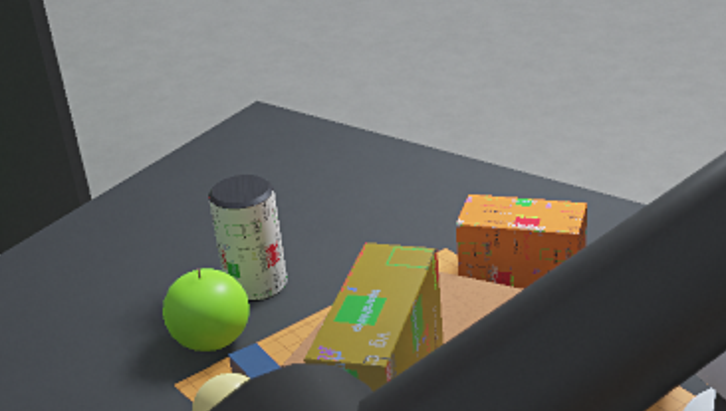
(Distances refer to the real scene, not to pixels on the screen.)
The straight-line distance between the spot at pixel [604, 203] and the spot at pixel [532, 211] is 0.2 m.
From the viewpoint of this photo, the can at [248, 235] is 1.3 m away.
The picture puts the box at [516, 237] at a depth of 1.3 m.
